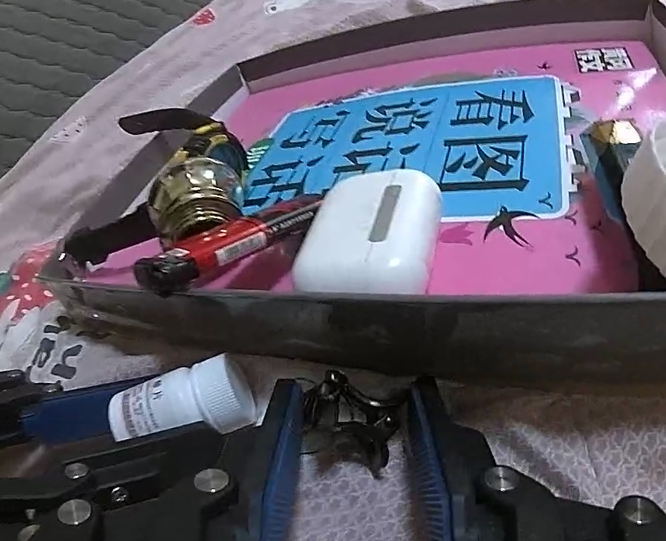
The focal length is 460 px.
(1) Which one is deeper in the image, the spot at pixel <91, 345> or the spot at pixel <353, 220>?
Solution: the spot at pixel <91, 345>
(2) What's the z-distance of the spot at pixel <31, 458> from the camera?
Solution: approximately 161 mm
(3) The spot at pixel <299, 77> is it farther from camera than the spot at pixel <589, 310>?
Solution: yes
